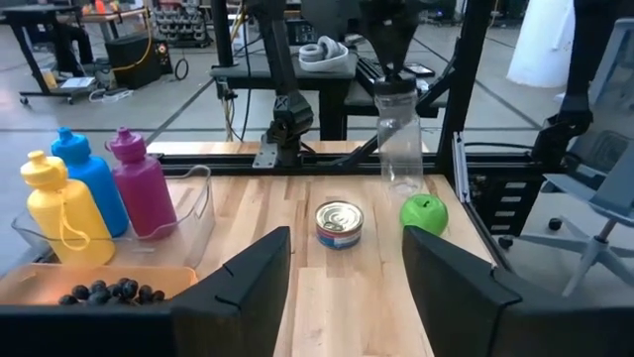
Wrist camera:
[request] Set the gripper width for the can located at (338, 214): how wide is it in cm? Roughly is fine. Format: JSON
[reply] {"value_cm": 8}
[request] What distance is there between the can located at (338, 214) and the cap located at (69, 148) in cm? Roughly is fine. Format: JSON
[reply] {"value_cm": 43}
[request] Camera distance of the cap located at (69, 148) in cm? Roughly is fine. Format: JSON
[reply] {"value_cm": 48}
